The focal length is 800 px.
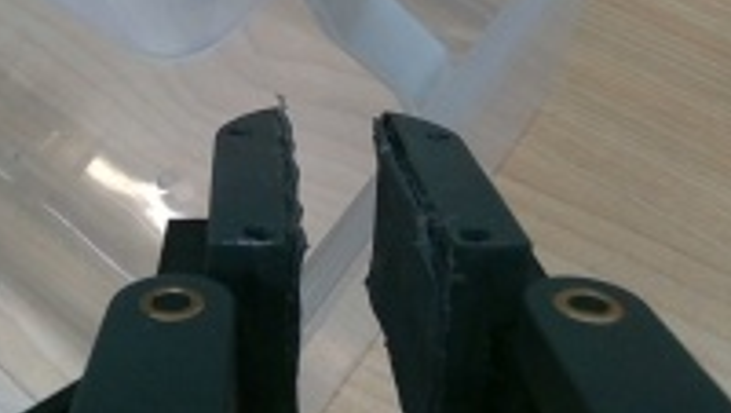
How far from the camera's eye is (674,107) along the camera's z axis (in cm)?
23.9

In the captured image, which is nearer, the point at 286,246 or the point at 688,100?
the point at 286,246

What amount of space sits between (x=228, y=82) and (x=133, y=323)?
0.182m

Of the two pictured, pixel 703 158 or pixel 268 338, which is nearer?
pixel 268 338

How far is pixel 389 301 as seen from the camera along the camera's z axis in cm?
9.7

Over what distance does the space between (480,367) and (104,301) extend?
0.504ft

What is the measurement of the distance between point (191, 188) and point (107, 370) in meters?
0.168

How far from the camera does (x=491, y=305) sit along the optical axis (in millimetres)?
79

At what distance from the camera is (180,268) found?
87 millimetres

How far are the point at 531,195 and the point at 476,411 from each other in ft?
0.490

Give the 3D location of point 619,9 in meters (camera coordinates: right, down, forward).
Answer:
(0.078, -0.062, 0.255)

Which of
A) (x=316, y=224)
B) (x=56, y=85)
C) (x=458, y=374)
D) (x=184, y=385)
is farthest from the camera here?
(x=56, y=85)

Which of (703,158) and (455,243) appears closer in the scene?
(455,243)

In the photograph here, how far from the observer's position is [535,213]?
224 millimetres

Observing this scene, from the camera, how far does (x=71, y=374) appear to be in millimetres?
202

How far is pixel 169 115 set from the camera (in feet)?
0.777

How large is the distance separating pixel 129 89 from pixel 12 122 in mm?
38

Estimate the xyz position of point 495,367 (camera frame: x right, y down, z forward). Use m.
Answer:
(0.012, 0.015, 0.081)

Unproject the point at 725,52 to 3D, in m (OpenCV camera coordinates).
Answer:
(0.106, -0.046, 0.247)

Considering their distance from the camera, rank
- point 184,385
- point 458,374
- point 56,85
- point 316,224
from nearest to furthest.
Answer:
point 184,385, point 458,374, point 316,224, point 56,85

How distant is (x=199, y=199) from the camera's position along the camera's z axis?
22.4cm

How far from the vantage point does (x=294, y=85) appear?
0.242 meters

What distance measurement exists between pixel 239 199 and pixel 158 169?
15.2 centimetres
